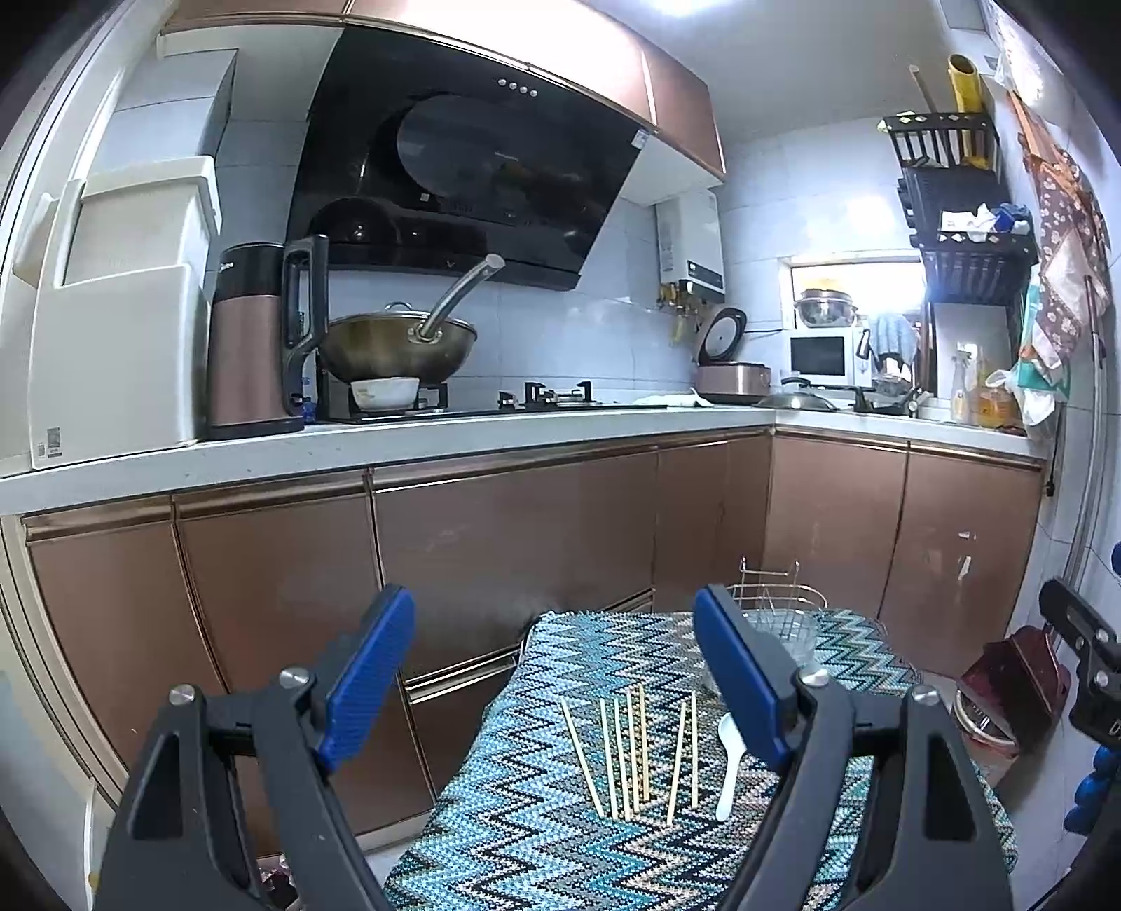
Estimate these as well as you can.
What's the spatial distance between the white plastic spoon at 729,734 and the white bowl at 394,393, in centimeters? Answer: 65 centimeters
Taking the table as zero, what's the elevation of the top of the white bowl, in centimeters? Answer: 40 centimeters
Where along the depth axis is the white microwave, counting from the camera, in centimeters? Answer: 142 centimeters
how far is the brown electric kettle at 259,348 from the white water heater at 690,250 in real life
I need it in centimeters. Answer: 163 centimeters
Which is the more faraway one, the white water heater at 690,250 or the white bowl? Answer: The white water heater
